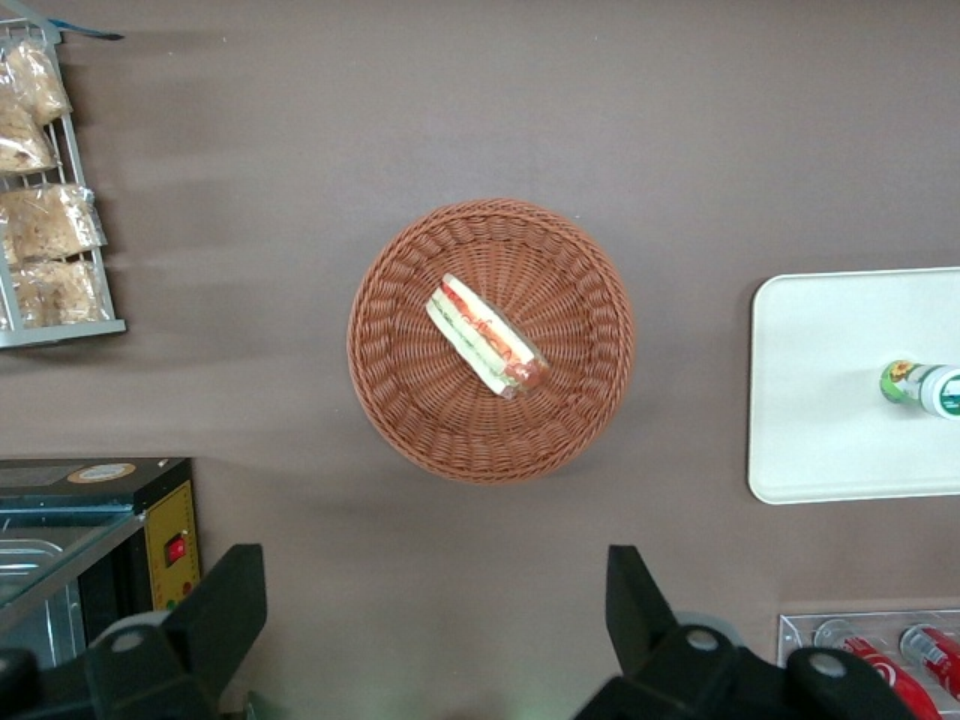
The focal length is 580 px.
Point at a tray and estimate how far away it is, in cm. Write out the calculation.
Position in the image: (825, 390)
Endpoints: (853, 272), (853, 500)
Span in the image = 500 - 272 = 228 px
Physical span ≈ 25.6 cm
Distance from the camera = focal length · physical span / span in the image = 580 · 25.6 / 228 = 65.1 cm
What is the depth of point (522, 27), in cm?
57.4
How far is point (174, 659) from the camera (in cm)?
9.3
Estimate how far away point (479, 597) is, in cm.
66.6
